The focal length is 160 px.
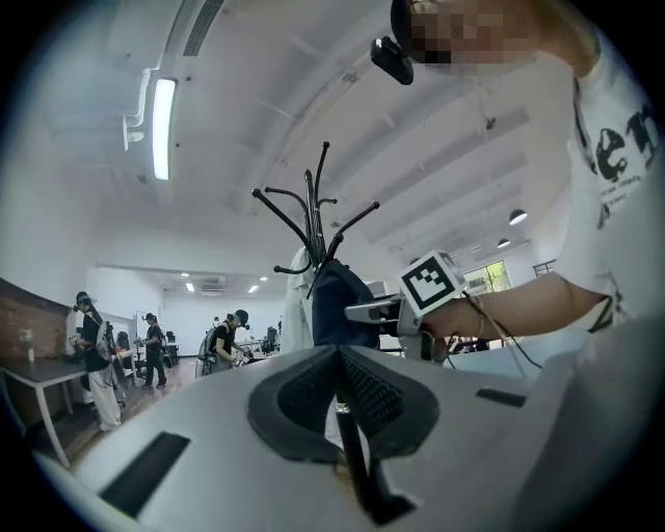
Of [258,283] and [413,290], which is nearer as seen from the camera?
[413,290]

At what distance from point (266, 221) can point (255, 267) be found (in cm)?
105.8

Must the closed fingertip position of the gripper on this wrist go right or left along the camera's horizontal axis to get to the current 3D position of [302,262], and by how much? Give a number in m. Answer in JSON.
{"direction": "left", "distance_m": 0.107}

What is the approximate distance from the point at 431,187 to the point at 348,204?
6.630 ft

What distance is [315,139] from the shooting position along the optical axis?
1887 millimetres

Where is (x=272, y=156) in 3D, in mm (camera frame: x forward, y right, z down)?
(1939, -884, -1601)

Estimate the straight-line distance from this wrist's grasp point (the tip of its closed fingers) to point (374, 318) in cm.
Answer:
15.1

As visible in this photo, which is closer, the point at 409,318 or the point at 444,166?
the point at 409,318

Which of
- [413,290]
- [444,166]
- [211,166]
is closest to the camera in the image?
[413,290]

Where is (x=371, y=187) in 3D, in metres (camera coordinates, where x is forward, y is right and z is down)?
(3.058, 0.805, -1.650)

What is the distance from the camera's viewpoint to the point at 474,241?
4.813 m

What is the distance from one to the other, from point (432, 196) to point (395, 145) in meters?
1.925

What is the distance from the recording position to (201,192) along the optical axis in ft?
6.856

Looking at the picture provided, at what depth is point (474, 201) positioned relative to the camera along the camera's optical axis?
11.021 feet

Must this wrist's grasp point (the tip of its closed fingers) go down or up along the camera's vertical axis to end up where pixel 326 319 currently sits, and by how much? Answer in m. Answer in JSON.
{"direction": "down", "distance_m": 0.052}

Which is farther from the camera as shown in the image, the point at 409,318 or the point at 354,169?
the point at 354,169

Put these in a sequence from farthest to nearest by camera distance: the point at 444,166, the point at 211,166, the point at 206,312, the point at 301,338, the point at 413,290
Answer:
the point at 206,312
the point at 444,166
the point at 211,166
the point at 301,338
the point at 413,290

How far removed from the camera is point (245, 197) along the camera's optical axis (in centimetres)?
250.7

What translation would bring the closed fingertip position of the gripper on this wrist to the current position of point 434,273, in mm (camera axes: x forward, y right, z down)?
(90, 136, -42)

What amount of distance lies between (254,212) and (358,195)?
2.241 meters

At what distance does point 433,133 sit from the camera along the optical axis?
1885 millimetres

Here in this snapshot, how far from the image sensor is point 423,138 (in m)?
2.000

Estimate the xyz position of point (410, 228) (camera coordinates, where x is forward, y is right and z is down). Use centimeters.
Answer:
(440.8, 235.6, -114.2)

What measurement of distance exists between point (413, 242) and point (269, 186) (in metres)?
4.704

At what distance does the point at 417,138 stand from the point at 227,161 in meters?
3.030

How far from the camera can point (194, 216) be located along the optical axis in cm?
225.4

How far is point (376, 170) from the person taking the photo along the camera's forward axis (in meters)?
2.656
